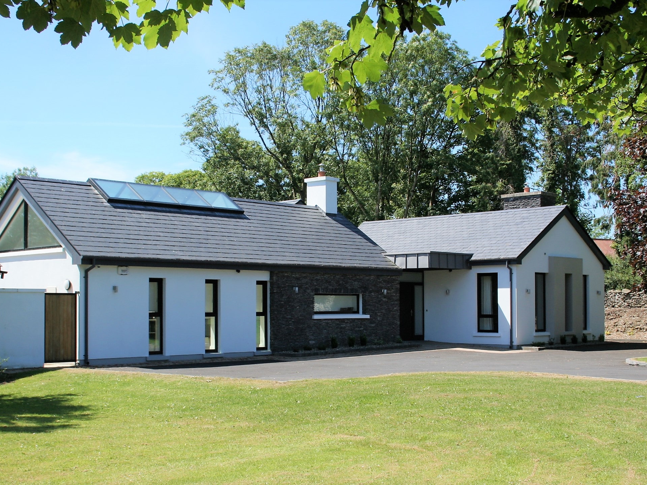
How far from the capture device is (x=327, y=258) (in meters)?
24.2

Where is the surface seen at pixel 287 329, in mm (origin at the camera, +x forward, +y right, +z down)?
(22531, -1078, 2612)

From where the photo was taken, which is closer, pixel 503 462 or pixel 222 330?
pixel 503 462

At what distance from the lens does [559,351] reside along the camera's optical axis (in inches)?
929

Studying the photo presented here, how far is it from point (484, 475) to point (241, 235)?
653 inches

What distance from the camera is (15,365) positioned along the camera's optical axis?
57.4 ft

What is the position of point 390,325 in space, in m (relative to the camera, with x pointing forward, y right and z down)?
(25.74, 2.28, 2.85)

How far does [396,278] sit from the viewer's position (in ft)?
86.2

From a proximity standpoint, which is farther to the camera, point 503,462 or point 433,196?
point 433,196

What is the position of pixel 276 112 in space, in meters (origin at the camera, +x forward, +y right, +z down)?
(48.22, -2.99, -8.29)

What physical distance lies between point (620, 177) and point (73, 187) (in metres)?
26.0

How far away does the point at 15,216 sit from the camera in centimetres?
2129

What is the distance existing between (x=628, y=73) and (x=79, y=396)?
32.8 feet

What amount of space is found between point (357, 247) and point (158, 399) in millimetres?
14779

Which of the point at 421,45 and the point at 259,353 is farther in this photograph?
the point at 421,45

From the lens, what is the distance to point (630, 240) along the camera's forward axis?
2244 centimetres

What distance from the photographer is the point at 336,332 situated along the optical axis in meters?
23.9

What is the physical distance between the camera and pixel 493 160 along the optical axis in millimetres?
45161

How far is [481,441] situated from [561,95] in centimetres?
390

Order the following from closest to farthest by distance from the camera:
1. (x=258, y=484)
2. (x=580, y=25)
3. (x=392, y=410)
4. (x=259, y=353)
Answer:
(x=580, y=25), (x=258, y=484), (x=392, y=410), (x=259, y=353)

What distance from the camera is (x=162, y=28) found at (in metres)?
5.37

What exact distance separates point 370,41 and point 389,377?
399 inches

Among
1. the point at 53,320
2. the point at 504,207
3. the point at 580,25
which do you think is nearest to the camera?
the point at 580,25
